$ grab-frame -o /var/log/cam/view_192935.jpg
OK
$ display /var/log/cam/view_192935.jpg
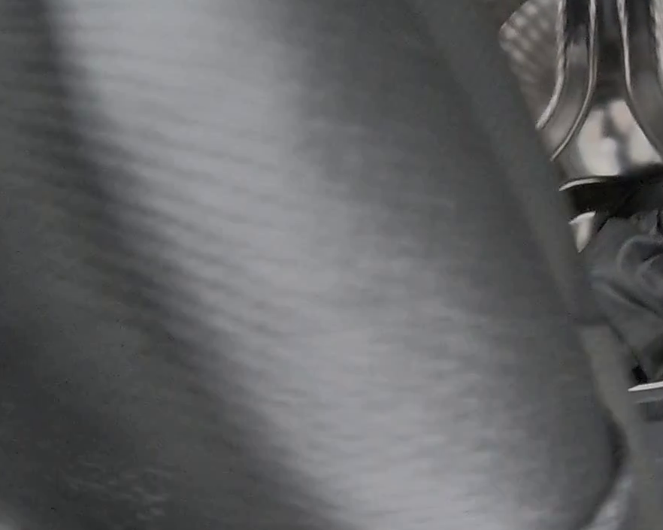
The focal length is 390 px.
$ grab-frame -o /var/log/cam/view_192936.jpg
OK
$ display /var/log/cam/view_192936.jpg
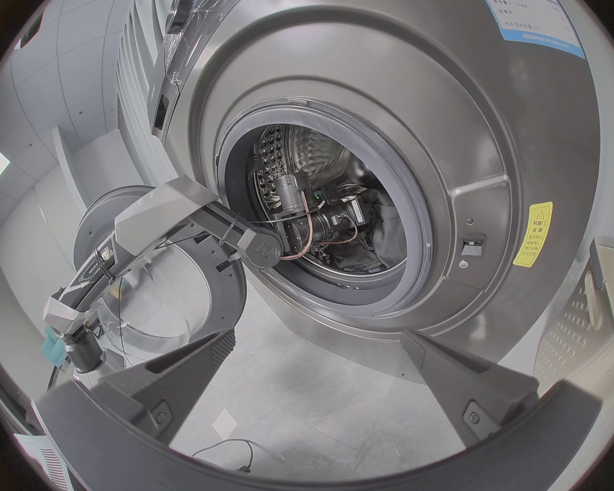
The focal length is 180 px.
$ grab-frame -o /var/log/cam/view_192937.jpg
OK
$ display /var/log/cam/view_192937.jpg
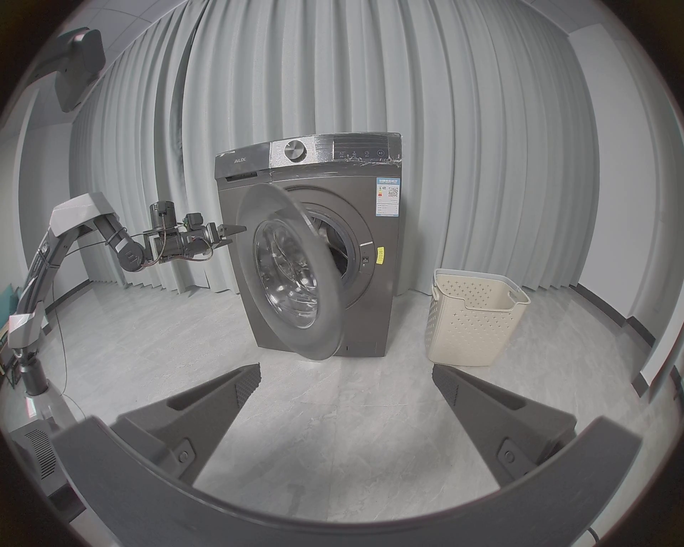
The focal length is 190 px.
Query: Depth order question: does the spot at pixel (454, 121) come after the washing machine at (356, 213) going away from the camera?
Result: yes
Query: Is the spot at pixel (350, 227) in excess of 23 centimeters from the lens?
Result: yes
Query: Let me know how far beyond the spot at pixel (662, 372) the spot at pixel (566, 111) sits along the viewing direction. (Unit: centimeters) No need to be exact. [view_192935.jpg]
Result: approximately 15 centimeters
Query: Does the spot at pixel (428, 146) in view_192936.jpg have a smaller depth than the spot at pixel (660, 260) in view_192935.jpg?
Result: yes
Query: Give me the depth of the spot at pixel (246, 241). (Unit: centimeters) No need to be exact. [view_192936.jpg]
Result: approximately 23 centimeters
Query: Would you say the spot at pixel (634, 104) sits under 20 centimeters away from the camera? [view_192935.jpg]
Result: no
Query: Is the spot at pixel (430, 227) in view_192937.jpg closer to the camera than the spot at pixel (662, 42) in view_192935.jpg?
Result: no
